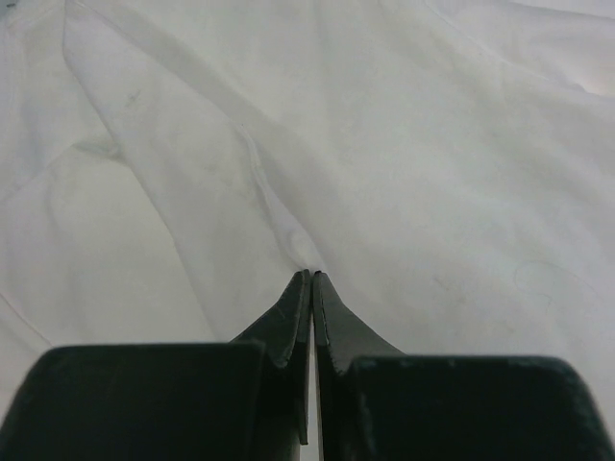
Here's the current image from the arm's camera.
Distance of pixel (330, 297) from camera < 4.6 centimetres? no
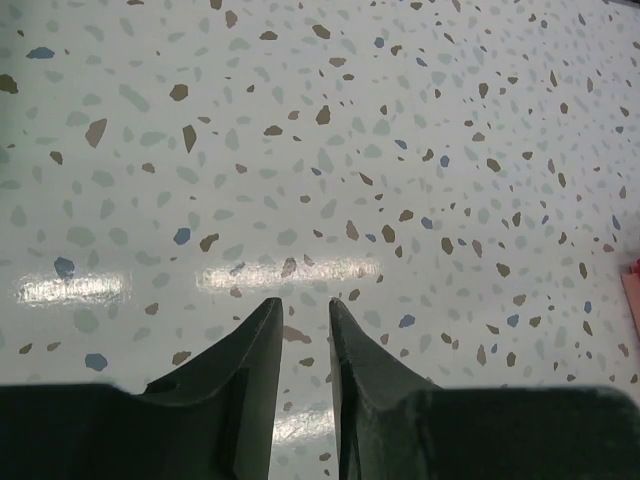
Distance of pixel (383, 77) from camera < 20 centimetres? no
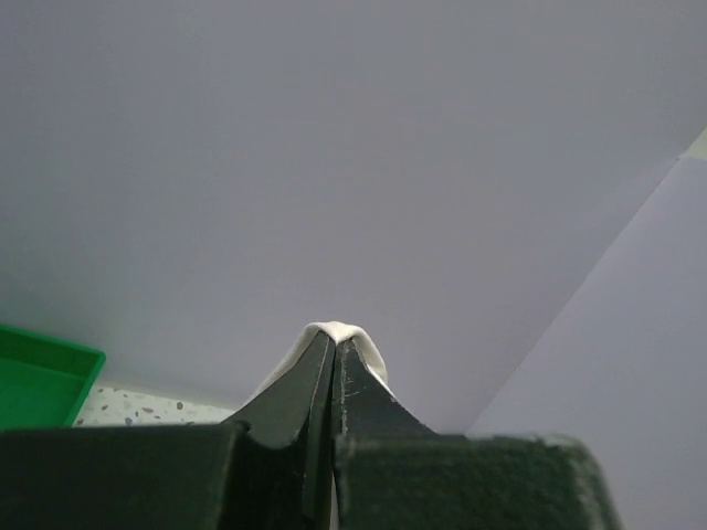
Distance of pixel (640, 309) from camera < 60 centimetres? no
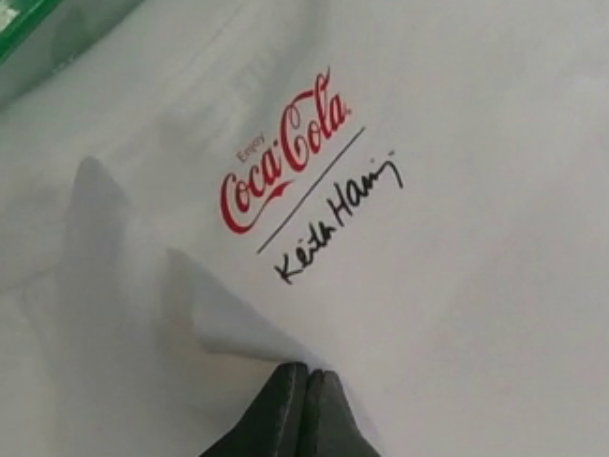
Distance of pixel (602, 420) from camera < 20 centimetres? no
